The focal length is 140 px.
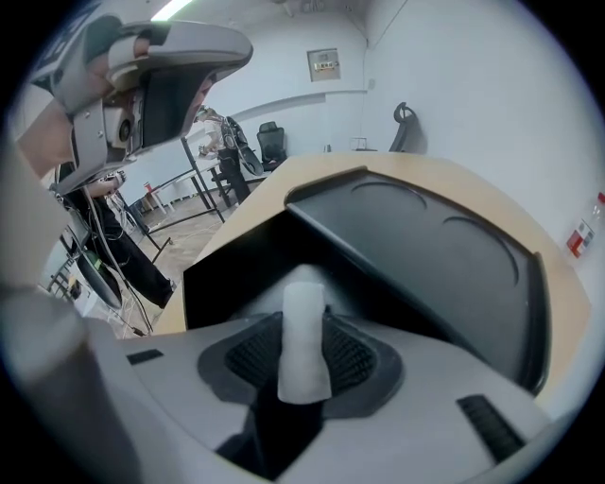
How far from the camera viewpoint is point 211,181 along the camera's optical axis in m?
3.076

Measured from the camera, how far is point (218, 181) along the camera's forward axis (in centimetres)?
232.4

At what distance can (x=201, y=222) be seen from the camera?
2.130 meters

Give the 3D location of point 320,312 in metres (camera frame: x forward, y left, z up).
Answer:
(0.104, -0.014, -0.054)

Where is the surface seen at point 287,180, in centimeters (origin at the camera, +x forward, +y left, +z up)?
(45.6, 5.2, 21.2)

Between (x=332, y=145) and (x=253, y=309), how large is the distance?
3.028 meters

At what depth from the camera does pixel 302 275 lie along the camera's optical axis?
177 mm

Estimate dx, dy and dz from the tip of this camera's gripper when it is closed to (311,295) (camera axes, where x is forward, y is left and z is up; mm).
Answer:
(3, -14, 11)

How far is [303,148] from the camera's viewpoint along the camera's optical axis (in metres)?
2.518

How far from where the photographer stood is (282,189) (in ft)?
1.298

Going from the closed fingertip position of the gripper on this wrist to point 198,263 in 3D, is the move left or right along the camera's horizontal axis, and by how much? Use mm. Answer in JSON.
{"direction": "left", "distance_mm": 101}

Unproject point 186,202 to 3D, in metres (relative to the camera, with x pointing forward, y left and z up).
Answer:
(3.232, 3.236, 1.113)

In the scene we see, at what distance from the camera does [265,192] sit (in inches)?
15.83

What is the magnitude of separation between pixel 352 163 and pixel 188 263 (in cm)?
190.9

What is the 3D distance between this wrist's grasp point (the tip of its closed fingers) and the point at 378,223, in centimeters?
9.8

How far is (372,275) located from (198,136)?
4.196 m

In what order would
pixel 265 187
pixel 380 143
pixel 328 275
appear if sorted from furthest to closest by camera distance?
pixel 380 143, pixel 265 187, pixel 328 275

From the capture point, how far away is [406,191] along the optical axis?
5.50 inches

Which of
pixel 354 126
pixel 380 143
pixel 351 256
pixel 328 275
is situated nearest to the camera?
pixel 351 256

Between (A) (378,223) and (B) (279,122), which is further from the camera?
(B) (279,122)

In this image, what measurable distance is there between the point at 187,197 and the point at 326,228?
198.66 inches

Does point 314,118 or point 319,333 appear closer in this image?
point 319,333

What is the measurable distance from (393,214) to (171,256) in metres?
2.448

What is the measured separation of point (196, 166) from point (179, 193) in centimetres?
370.0

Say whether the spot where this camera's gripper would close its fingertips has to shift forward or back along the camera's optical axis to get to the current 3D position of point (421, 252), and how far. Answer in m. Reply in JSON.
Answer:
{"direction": "back", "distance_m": 0.026}

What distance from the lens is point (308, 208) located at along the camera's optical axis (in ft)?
0.467

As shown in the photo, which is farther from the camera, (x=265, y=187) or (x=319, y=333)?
(x=265, y=187)
